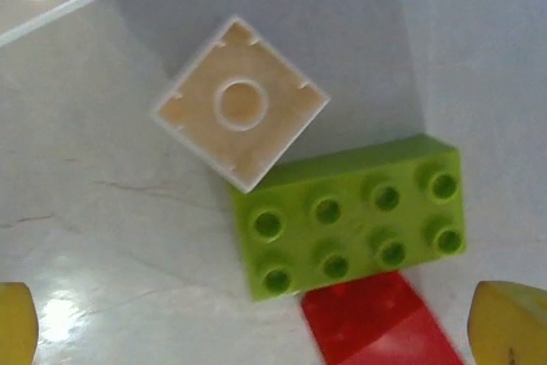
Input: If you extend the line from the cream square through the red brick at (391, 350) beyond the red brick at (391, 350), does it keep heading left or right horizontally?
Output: right
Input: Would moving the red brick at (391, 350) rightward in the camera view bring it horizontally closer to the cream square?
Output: no
